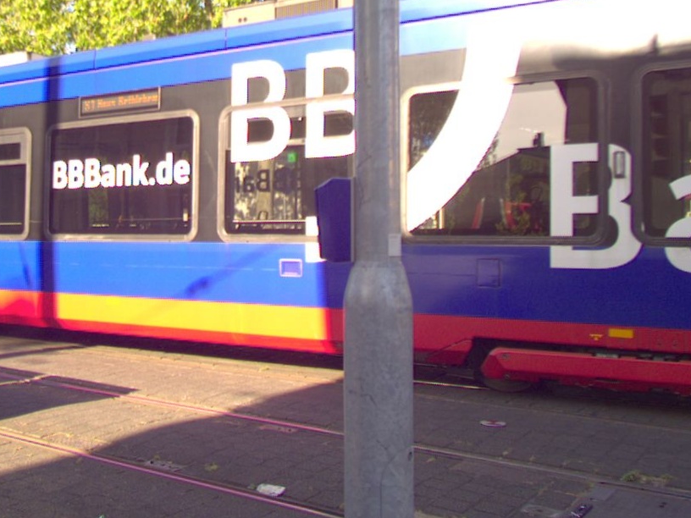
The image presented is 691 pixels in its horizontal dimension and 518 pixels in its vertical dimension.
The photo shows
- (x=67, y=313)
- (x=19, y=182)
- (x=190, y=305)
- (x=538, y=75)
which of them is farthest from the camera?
(x=19, y=182)

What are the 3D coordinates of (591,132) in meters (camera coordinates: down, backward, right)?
(-0.94, -6.88, 1.78)

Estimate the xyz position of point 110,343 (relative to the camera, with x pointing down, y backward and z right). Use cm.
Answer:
(97, -955, -270)

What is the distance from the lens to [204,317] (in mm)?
8131

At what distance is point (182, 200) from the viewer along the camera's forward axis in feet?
35.8

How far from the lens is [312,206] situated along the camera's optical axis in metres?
1.93

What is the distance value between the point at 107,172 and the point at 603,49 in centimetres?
470

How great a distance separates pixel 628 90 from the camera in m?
8.66

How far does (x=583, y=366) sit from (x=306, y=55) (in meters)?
3.37

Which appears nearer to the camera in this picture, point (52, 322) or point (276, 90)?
point (276, 90)

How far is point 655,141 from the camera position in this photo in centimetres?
900

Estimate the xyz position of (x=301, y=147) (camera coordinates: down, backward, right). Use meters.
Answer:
(-0.97, -7.68, -0.40)

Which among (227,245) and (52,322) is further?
(52,322)

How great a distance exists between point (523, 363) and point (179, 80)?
4.02 m

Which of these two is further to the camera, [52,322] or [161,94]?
[52,322]

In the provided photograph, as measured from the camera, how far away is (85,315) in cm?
874

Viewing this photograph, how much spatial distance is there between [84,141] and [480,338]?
176 inches

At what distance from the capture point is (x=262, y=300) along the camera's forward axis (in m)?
7.89

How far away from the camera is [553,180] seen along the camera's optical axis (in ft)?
23.0

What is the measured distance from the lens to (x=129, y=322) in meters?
8.50

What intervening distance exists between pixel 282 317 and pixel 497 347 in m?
1.86

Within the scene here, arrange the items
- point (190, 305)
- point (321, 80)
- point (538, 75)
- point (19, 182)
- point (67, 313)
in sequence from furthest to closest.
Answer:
1. point (19, 182)
2. point (67, 313)
3. point (190, 305)
4. point (321, 80)
5. point (538, 75)

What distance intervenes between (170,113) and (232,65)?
2.66 feet
